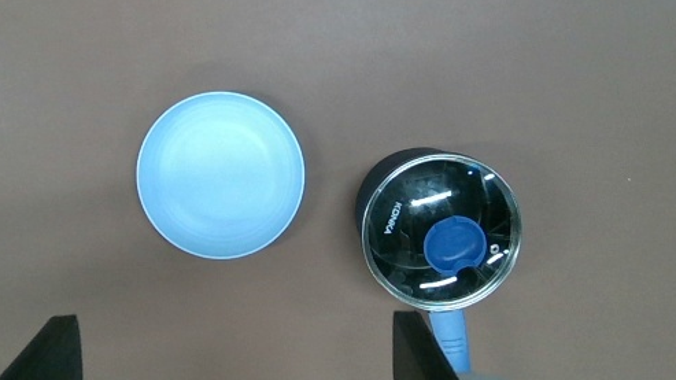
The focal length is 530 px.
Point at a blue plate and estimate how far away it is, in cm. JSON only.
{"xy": [221, 168], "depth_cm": 64.6}
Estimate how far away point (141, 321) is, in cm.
66.3
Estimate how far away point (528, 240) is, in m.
0.648
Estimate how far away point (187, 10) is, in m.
0.633
